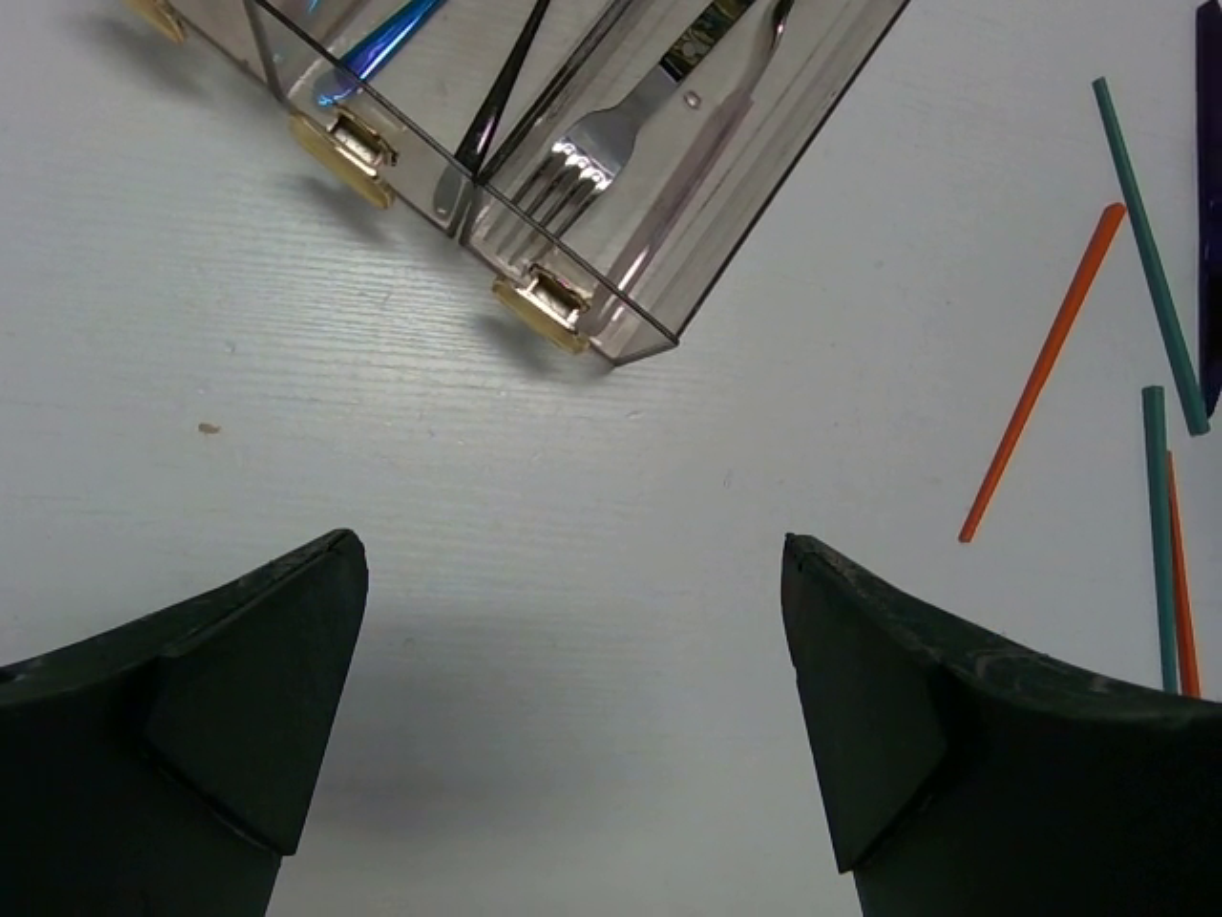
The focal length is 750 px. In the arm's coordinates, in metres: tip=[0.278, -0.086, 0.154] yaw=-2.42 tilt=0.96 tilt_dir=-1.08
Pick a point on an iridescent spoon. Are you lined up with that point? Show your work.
Iridescent spoon: pixel (384, 42)
Where the gripper would land, going straight down: (468, 522)
Offset right in the picture ≈ -0.034 m
Offset up in the picture ≈ 0.178 m
Picture right, in the arm's axes = (cos(yaw), sin(yaw)) = (cos(-2.42), sin(-2.42)) = (-0.751, -0.661)
Picture up, in the arm's axes = (-sin(yaw), cos(yaw)) = (0.661, -0.751)
Move = offset right * picture right + offset up * picture up = -0.034 * (-0.751, -0.661) + 0.178 * (0.661, -0.751) = (0.143, -0.111) m
Target = tip + move = (0.278, -0.086) + (0.143, -0.111) = (0.421, -0.197) m
Distance to move = sqrt(0.143^2 + (-0.111)^2) = 0.181 m
Lined up (within 0.02 m)? 0.181 >= 0.02, so no
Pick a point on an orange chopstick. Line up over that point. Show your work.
Orange chopstick: pixel (1114, 214)
Where the gripper would land, going straight down: (468, 522)
Offset right in the picture ≈ 0.313 m
Offset up in the picture ≈ 0.148 m
Picture right, in the arm's axes = (cos(yaw), sin(yaw)) = (cos(-2.42), sin(-2.42)) = (-0.751, -0.661)
Picture up, in the arm's axes = (-sin(yaw), cos(yaw)) = (0.661, -0.751)
Move = offset right * picture right + offset up * picture up = 0.313 * (-0.751, -0.661) + 0.148 * (0.661, -0.751) = (-0.137, -0.318) m
Target = tip + move = (0.278, -0.086) + (-0.137, -0.318) = (0.141, -0.404) m
Distance to move = sqrt((-0.137)^2 + (-0.318)^2) = 0.346 m
Already lined up (within 0.02 m)? 0.346 >= 0.02, so no
